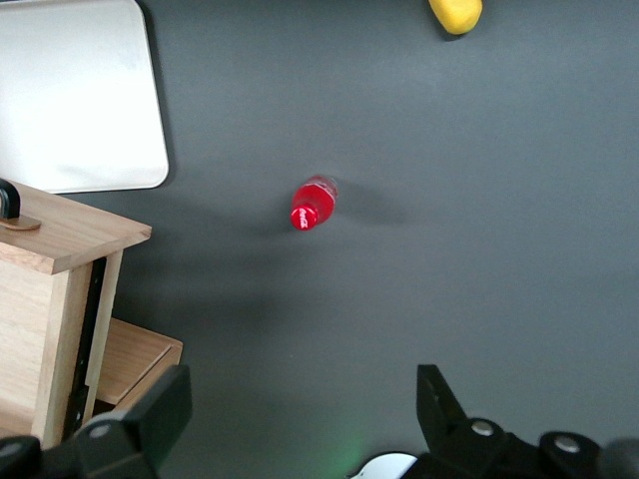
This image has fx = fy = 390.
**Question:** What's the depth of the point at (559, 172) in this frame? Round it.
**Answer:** Around 22 in.

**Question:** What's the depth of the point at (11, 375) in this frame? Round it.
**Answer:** Around 18 in.

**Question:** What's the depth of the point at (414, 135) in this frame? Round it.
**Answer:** Around 22 in.

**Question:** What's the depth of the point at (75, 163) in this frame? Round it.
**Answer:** Around 23 in.

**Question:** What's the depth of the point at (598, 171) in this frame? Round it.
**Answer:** Around 22 in.

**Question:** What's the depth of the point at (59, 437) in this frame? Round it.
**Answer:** Around 16 in.

